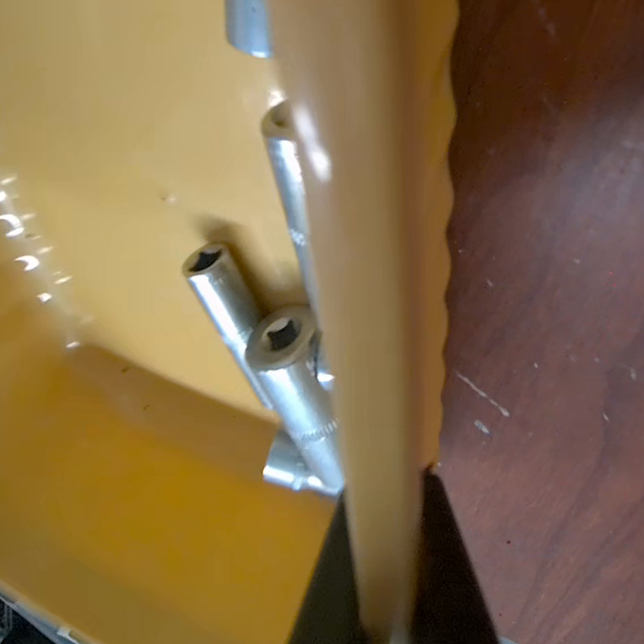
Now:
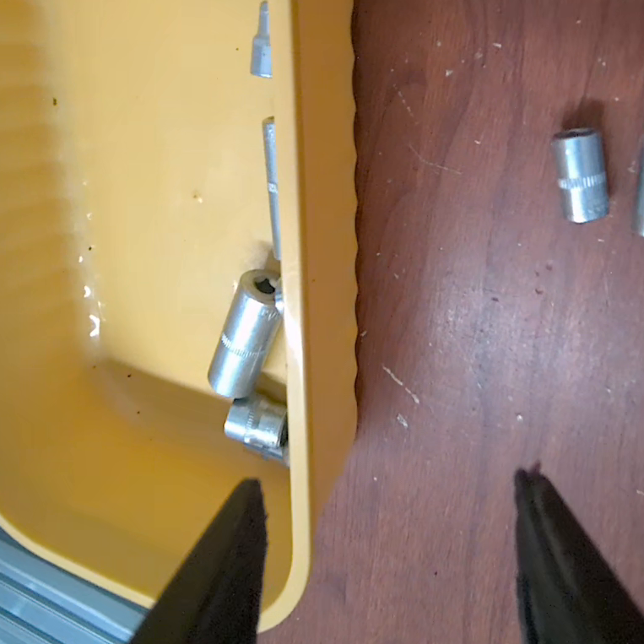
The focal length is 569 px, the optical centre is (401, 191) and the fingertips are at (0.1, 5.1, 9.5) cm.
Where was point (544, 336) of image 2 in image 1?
out of view
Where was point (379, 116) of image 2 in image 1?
[481, 38]
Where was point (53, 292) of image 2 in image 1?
out of view
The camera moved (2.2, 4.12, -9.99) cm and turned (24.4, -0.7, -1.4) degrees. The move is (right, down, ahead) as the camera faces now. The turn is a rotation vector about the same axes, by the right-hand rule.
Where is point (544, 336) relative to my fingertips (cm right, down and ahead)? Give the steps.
Match in image 1: out of view, so can't triangulate
Estimated depth ≈ 19.2 cm
Right of the camera ≈ 4.9 cm
Down from the camera ≈ 4.6 cm
From the fingertips = (right, down, depth) − fingertips = (4.9, 4.6, 19.2) − (0.1, 5.1, 9.5) = (4.8, -0.5, 9.7) cm
Between the fingers? no
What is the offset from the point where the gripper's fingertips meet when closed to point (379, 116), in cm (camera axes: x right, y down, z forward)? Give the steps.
Match in image 1: (481, 38)
Lens distortion: small
Corrected for the turn = (481, 38) rotated by (-24.4, 0.7, 1.4) degrees = (487, 287)
Parallax in y = 287 − 116 = 171 px
Pixels from centre = 287 − 191 = 96 px
Depth = (focal length × move down − pixels from centre × move ahead) / parallax = (569 × 4.12 − 96 × (-9.99)) / 171 = (2344.28 − (-959.04)) / 171 = 3303.32 / 171 = 19.3 cm
Right of the camera ≈ -0.7 cm
Down from the camera ≈ -2.4 cm
From the fingertips = (right, down, depth) − fingertips = (-0.7, -2.4, 19.3) − (0.1, 5.1, 9.5) = (-0.8, -7.5, 9.8) cm
Between the fingers? no
